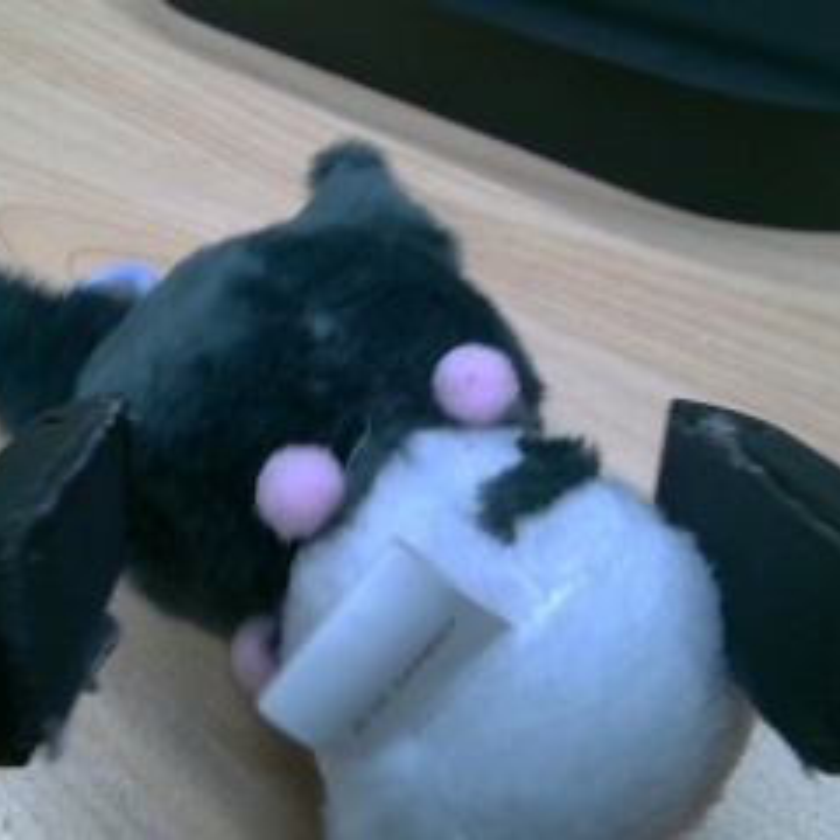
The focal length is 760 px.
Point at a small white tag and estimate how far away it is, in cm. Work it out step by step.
Location: (407, 628)
Endpoints: (330, 620), (421, 702)
Size in the image = √((421 − 330)² + (702 − 620)²) = 122 px
Physical size ≈ 1.1 cm
Distance = focal length × physical size ÷ size in the image = 760 × 1.1 ÷ 122 = 6.9 cm
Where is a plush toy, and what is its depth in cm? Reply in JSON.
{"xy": [341, 400], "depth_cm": 8.2}
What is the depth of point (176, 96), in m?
0.216
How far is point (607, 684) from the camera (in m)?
0.067
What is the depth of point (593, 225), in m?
0.172
